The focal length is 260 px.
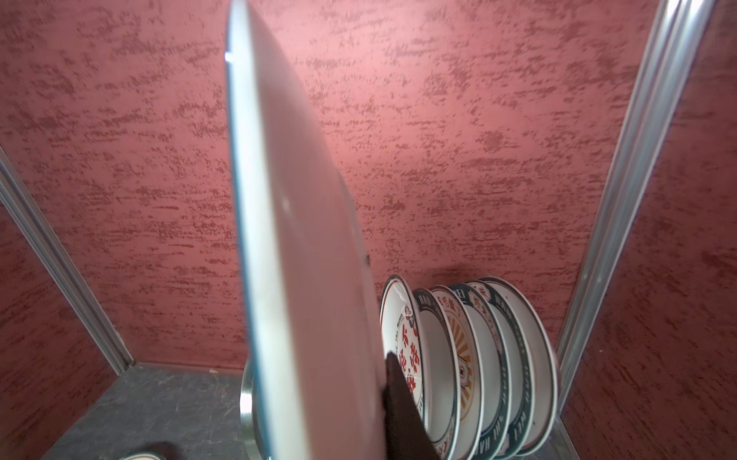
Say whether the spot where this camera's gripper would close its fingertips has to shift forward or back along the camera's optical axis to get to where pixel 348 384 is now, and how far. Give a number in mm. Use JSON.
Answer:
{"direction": "back", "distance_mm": 33}

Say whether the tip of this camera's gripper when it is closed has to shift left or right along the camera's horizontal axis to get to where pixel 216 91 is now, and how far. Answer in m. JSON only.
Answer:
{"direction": "left", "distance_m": 0.247}

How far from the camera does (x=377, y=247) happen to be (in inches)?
20.49

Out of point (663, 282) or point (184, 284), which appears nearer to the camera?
point (663, 282)

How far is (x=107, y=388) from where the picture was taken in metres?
0.718

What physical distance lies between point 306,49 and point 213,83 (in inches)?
6.68

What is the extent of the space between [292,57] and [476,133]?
0.308 metres

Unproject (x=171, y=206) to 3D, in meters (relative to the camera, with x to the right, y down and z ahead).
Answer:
(-0.405, -0.038, 0.542)

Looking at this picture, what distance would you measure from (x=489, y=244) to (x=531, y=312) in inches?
9.45

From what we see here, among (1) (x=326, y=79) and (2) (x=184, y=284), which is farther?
(2) (x=184, y=284)

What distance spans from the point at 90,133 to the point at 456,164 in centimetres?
68.9

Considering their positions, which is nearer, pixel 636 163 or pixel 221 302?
pixel 636 163

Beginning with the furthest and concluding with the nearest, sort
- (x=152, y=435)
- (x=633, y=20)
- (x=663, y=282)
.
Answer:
1. (x=152, y=435)
2. (x=663, y=282)
3. (x=633, y=20)

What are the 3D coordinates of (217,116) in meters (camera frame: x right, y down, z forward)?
(-0.256, -0.178, 0.449)

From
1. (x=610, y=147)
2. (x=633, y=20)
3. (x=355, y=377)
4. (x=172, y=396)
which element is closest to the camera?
(x=355, y=377)

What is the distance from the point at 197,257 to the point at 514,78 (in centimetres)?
69.5

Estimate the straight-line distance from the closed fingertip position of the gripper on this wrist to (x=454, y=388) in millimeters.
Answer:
185

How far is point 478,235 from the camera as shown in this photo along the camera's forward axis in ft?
1.594

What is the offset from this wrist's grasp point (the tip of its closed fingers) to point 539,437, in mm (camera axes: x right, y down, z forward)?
(166, 138, 150)

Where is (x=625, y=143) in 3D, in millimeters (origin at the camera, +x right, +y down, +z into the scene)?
(393, -116, 387)

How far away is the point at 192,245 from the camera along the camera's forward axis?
22.83 inches

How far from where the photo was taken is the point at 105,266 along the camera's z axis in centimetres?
65.4

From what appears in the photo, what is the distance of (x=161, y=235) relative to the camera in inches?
22.89

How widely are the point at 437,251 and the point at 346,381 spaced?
0.473m

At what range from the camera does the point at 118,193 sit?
21.55 inches

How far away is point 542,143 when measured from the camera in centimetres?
40.9

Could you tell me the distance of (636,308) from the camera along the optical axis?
40.9cm
